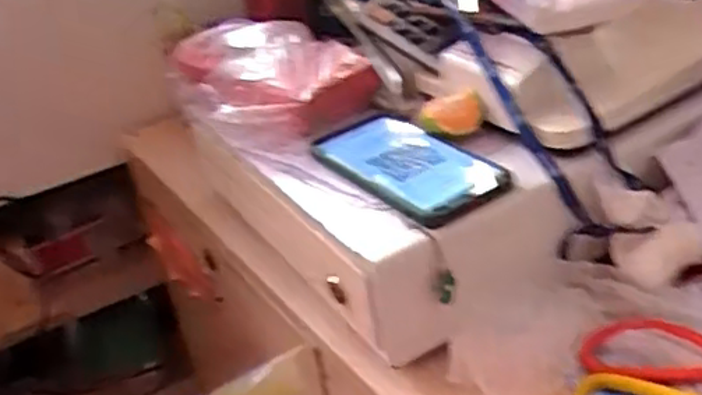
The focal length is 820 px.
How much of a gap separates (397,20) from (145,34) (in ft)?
1.116

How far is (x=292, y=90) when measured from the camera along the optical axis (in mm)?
632

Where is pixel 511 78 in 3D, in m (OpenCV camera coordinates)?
(0.114, -0.084, 0.577)

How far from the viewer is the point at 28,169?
0.909 meters

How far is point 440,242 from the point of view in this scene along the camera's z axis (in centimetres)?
51.9

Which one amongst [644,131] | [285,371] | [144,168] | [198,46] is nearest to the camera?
[644,131]

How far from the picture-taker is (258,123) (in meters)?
0.640

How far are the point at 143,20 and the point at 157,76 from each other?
0.061 m

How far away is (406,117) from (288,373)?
2.578 ft

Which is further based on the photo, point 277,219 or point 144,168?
point 144,168

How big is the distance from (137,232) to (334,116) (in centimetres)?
54.2

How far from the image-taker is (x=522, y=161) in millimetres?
551

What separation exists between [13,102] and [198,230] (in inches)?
10.55

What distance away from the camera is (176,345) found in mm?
1201

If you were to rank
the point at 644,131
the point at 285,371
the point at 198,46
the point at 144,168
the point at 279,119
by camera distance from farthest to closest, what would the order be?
the point at 285,371 → the point at 144,168 → the point at 198,46 → the point at 279,119 → the point at 644,131

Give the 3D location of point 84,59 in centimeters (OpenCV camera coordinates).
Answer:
(-29.0, -15.2, 91.9)

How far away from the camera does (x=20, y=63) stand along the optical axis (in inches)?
35.43

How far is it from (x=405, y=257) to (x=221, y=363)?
2.456 feet

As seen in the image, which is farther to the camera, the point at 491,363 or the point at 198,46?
the point at 198,46

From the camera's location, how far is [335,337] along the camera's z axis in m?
0.566

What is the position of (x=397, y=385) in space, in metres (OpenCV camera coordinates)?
(0.030, 0.119, 0.524)

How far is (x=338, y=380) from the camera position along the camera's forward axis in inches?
23.00

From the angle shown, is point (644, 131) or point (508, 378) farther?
point (644, 131)
